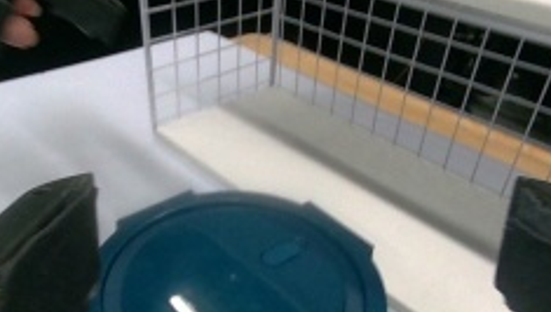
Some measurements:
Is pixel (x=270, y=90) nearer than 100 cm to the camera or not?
Yes.
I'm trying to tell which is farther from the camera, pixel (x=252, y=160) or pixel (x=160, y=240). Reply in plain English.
Looking at pixel (x=252, y=160) and pixel (x=160, y=240), the one further back is pixel (x=252, y=160).
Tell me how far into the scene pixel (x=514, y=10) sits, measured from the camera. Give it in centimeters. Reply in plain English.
Pixel (x=514, y=10) appears at a camera distance of 21.4 cm.
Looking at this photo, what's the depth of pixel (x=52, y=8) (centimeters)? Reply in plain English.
The range from the camera to pixel (x=52, y=8) is 28.6 cm.
